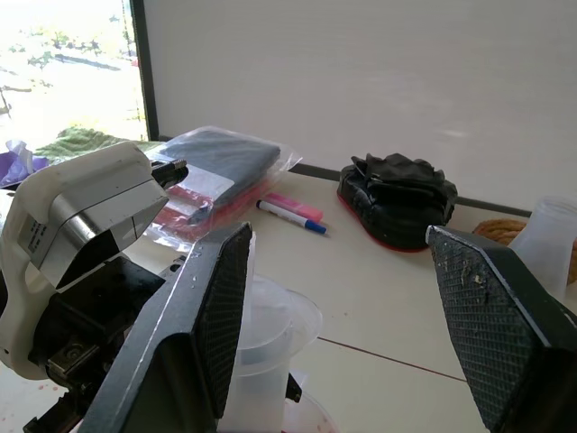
Q1. Who is nearer to the camera, the spot at <493, 373> or the spot at <354, 241>? Reply in plain English.
A1. I'd say the spot at <493, 373>.

Q2. distance from camera to the spot at <361, 312>? Report lengths in millimeters. No need to be exact. Reply in plain English.
A2. About 383 millimeters.

Q3. Please determine whether the spot at <84, 192> is closer to the camera than the spot at <139, 276>. Write 1 for yes and 0 for no.
A3. 1

Q4. Is the spot at <159, 159> at less than 300 millimeters from the camera? Write 1 for yes and 0 for no.
A4. 0

